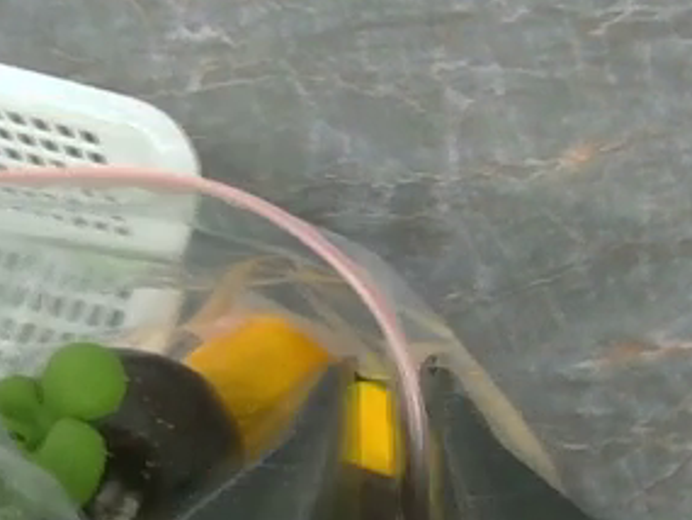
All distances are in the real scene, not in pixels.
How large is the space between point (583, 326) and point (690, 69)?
0.149m

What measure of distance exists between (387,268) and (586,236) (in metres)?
0.097

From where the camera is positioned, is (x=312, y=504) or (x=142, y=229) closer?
(x=312, y=504)

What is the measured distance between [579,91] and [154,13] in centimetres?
22.5

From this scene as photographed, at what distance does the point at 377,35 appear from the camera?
49.2cm

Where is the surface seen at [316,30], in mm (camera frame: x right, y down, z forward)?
(-15, -119, 495)

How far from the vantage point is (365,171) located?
1.539 feet

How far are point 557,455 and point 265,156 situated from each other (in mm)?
200

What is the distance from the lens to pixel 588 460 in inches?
16.56

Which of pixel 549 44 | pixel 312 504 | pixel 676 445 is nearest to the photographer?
pixel 312 504

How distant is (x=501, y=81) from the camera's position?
1.575 feet

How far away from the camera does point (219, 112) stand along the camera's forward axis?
1.586ft

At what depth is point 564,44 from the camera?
484mm

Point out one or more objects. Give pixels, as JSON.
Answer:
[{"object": "mangosteen", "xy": [151, 433]}, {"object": "zipper", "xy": [190, 185]}]

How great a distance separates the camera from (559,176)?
0.463 metres

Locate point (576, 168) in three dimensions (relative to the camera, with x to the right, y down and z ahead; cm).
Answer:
(11.4, -4.5, 46.3)

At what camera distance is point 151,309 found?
441 millimetres

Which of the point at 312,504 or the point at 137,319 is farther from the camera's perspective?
the point at 137,319
